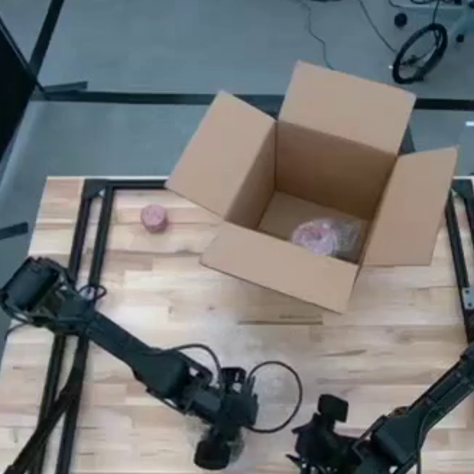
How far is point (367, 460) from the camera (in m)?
0.700
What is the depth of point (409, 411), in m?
0.681
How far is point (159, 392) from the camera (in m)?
0.730
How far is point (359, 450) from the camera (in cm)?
71.2
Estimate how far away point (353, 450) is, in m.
0.710
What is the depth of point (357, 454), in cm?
70.7
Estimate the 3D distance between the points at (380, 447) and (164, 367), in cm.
35.6
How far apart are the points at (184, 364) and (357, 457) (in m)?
0.308
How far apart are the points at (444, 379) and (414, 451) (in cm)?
11.8
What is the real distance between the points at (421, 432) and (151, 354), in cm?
42.4
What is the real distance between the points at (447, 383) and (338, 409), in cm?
25.0
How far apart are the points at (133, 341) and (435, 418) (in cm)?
46.2
